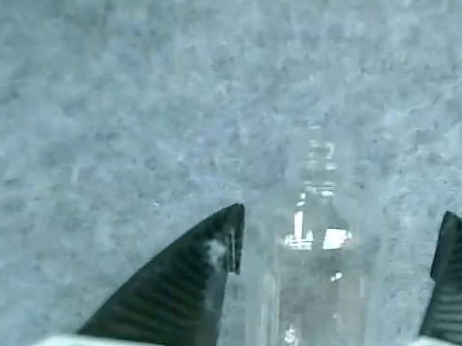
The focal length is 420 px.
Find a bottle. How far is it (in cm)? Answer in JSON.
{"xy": [308, 302], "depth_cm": 15.6}
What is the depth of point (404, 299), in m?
0.156
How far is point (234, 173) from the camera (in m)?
0.141
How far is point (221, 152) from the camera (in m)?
0.139
